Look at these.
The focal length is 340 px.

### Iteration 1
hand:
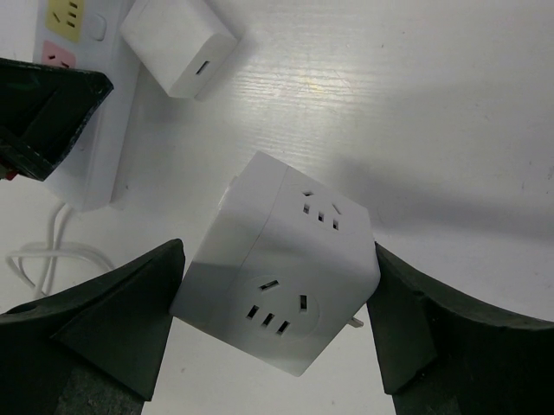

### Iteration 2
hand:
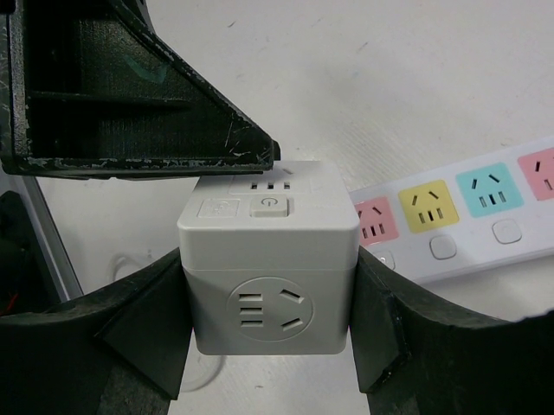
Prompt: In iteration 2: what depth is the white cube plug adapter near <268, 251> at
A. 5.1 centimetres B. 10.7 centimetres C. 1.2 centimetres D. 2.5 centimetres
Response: B

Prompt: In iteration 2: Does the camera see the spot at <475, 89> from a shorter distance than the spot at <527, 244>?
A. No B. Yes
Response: A

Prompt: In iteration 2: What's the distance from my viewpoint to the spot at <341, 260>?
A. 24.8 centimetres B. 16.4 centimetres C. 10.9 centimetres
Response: C

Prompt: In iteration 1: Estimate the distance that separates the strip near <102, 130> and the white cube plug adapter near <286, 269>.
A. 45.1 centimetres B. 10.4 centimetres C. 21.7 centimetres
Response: C

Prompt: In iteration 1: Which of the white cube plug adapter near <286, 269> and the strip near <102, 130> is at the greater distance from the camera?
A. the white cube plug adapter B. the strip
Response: B

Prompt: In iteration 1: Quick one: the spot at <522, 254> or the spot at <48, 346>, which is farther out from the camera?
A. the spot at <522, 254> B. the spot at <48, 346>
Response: A

